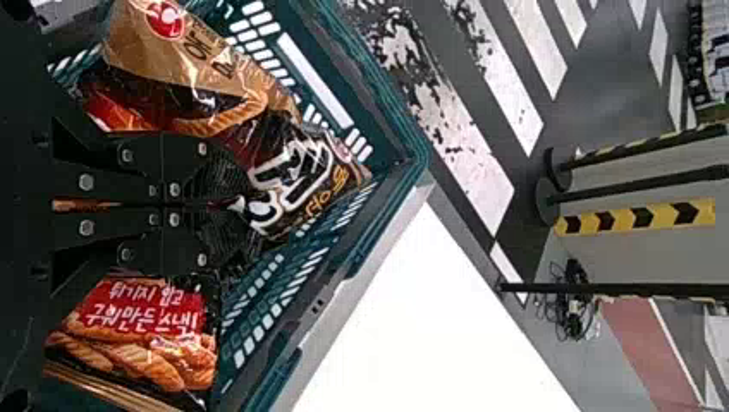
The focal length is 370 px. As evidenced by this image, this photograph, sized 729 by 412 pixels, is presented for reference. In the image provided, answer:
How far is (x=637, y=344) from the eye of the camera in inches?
124.72

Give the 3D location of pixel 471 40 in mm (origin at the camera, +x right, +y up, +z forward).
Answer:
(623, 957, 2159)

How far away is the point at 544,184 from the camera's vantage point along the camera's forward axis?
2.375 meters

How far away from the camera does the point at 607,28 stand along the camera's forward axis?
407.8cm

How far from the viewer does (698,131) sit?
2046mm

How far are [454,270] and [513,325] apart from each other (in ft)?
0.578

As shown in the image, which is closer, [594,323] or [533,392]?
[533,392]

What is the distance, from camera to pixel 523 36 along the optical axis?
8.611 ft

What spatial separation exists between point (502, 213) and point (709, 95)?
7.241 metres

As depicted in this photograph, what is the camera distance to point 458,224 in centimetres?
180.7

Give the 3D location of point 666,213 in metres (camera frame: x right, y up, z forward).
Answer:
(1.640, -0.052, 2.009)

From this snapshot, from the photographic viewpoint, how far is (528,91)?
8.304 ft

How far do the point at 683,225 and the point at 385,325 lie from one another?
2257mm

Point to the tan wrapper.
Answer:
[184, 60]

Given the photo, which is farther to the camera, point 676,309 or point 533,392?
point 676,309

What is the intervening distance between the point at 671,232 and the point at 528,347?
1.970 meters

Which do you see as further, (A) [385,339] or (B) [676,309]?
(B) [676,309]

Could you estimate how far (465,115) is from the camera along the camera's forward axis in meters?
1.985
